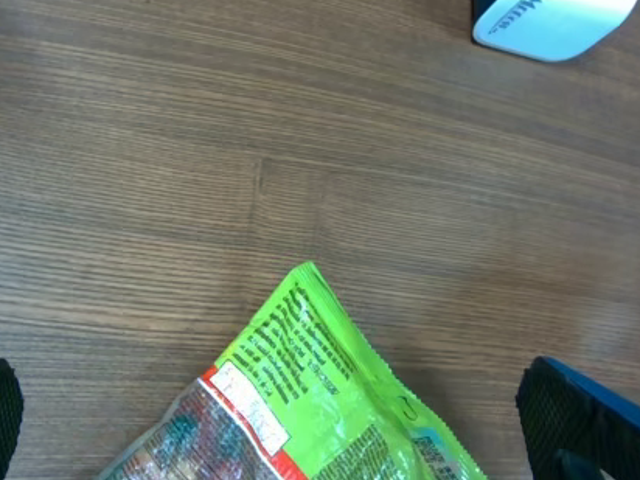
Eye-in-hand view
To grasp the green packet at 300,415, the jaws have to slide right.
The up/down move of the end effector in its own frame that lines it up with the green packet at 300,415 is 0.111 m down.
